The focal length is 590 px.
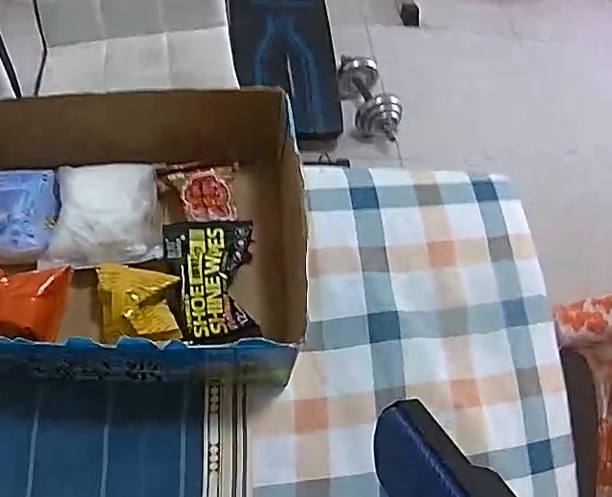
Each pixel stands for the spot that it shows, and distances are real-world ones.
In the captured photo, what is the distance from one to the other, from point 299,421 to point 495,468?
201 mm

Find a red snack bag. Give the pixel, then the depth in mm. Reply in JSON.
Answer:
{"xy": [203, 189], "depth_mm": 611}

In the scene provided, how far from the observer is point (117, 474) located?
490 millimetres

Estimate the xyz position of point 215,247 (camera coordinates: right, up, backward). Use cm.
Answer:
(-8.8, 0.1, -57.3)

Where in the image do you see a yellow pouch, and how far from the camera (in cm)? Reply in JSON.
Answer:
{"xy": [133, 298], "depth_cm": 53.7}

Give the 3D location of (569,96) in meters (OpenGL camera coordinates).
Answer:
(0.984, 0.518, -1.952)

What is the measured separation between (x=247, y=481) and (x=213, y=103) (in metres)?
0.37

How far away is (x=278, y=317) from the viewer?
22.93 inches

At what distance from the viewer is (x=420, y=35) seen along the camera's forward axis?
6.577ft

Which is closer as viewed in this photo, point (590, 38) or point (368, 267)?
point (368, 267)

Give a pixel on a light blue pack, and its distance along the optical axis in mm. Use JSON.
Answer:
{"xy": [24, 212], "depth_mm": 563}

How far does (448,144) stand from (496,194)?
1090 mm

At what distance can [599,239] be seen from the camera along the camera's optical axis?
1644 mm

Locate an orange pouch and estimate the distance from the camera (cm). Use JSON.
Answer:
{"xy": [27, 303], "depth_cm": 52.8}

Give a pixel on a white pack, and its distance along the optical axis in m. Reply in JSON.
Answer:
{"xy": [106, 212], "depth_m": 0.563}

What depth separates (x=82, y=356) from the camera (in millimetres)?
454

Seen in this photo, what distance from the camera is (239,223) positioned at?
1.925 feet

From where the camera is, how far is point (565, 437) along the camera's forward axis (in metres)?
0.55

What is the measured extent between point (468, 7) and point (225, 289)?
6.549 ft

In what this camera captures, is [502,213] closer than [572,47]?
Yes

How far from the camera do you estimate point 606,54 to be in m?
2.13

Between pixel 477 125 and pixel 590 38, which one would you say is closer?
pixel 477 125
